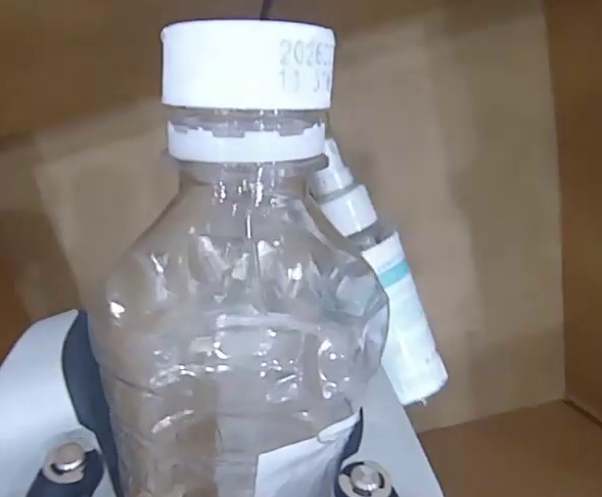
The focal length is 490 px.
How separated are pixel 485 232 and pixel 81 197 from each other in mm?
211

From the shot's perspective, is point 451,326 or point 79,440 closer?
point 79,440

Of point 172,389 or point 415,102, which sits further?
point 415,102

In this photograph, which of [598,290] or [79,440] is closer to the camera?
[79,440]

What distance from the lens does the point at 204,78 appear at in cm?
9.0

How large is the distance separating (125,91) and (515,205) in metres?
0.201

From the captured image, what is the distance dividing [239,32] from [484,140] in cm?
21.0

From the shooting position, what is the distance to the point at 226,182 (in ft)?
0.309

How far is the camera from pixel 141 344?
0.087 metres

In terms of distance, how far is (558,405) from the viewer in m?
0.297

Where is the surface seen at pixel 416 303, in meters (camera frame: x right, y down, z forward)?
(0.056, 0.027, 0.247)

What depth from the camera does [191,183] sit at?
0.318 feet

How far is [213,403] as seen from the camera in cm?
8.6

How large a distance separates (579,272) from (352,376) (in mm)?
226

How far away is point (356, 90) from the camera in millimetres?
259

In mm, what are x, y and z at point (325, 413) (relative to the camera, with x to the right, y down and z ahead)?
(5, 32, 93)

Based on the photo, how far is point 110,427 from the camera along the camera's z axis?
0.098 meters

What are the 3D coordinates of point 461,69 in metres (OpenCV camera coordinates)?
(0.075, -0.083, 0.266)

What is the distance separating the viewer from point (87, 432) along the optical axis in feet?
0.295
